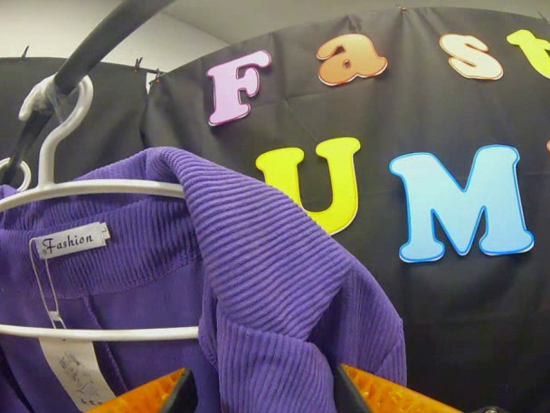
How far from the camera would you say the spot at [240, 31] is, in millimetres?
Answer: It's 2504 mm away.
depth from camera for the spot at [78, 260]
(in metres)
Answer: Roughly 0.151 m from the viewpoint.
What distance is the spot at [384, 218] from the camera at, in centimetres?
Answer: Somewhere near 77.1 cm.
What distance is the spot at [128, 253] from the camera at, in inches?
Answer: Around 6.2 in.
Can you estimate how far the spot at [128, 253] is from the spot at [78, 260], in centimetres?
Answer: Straight line: 3.8 cm.
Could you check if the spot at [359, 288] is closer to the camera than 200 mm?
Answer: Yes
